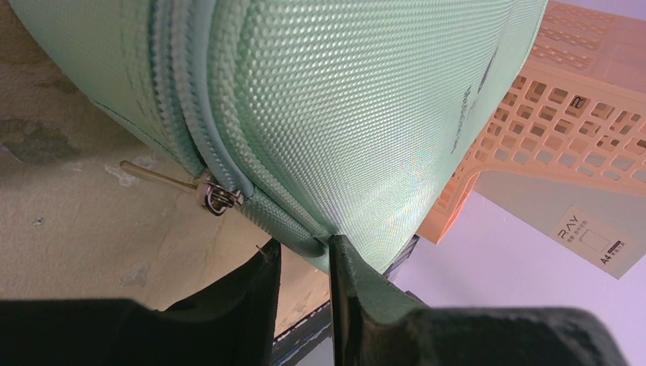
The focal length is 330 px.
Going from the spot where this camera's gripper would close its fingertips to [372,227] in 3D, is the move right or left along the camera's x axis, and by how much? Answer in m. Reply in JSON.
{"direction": "right", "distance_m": 0.032}

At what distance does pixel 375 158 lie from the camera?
0.139 m

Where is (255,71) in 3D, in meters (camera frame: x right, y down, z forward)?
(-0.017, -0.027, 0.077)

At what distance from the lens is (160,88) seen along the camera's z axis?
7.3 centimetres

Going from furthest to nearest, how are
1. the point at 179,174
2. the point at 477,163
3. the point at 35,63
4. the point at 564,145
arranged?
the point at 477,163, the point at 564,145, the point at 179,174, the point at 35,63

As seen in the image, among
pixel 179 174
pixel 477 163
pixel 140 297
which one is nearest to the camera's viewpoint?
pixel 179 174

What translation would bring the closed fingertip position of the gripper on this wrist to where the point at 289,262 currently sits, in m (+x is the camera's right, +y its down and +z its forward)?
(-0.031, 0.054, 0.189)

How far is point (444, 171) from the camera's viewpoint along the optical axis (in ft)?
0.760

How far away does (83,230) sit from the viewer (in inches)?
5.60

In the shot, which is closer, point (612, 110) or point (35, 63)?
point (35, 63)

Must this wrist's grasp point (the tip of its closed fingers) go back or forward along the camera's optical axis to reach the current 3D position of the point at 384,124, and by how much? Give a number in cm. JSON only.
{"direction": "back", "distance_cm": 1.9}

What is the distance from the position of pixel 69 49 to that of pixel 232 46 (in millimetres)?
55

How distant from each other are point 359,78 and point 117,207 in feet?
0.409

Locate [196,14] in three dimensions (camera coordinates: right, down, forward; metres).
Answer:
(-0.026, -0.034, 0.064)

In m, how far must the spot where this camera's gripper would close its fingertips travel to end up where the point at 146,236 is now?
0.091

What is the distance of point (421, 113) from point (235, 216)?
14.0 centimetres

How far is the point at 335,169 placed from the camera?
121mm

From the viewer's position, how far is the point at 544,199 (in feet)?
1.527

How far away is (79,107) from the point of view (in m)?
0.118

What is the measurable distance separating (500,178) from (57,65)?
1.747 ft

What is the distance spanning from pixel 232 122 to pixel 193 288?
183 millimetres

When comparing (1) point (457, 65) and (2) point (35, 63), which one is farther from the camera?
(1) point (457, 65)

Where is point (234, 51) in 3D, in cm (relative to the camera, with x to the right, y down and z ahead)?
(-2.1, -3.0, 7.2)

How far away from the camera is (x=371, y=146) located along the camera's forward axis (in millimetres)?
131

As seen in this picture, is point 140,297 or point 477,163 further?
point 477,163

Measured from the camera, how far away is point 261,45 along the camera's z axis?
74 millimetres

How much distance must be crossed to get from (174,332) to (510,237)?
90.3cm
